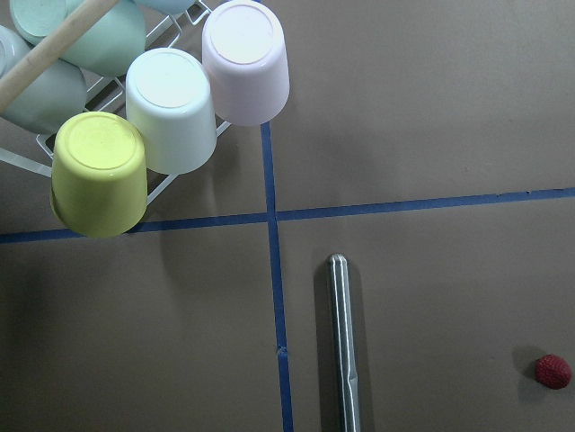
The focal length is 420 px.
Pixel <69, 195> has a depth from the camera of 29.7 cm.
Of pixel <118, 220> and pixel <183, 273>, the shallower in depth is pixel <118, 220>.
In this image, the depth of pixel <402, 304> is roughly 41.8 cm.
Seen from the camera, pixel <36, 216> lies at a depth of 43.3 cm.
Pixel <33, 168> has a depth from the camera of 35.8 cm.
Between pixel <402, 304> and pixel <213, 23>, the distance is 30.5 cm.
